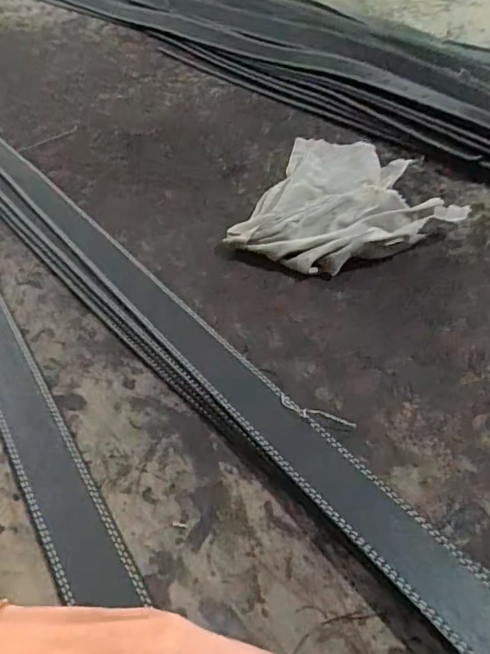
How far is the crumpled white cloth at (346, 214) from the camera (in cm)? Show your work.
Edge pixels: (223, 242), (470, 208)
Real span ≈ 21.3 cm
Span in pixels = √((470 − 223)² + (242 − 208)²) = 249 px
Focal length ≈ 530 px
Depth = focal length × real span ÷ span in pixels = 530 × 21.3 ÷ 249 = 45.3 cm
